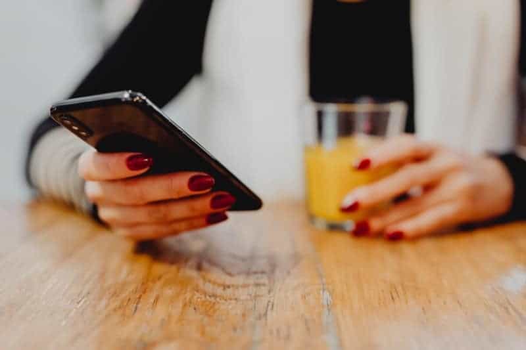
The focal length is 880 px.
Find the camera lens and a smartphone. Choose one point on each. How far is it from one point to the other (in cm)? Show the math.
Camera lens: at (75, 126), depth ≈ 52.8 cm
Smartphone: at (146, 138), depth ≈ 52.1 cm
Offset in the image plane ≈ 4.5 cm
Depth offset = 52.8 − 52.1 = 0.7 cm
Straight-line distance = √(offset in the image plane² + depth offset²) = √(4.5² + 0.7²) = 4.6 cm
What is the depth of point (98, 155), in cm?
56.7
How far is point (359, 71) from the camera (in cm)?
88.1
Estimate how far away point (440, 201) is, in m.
0.656
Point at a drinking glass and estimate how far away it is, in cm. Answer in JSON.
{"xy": [342, 152], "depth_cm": 66.1}
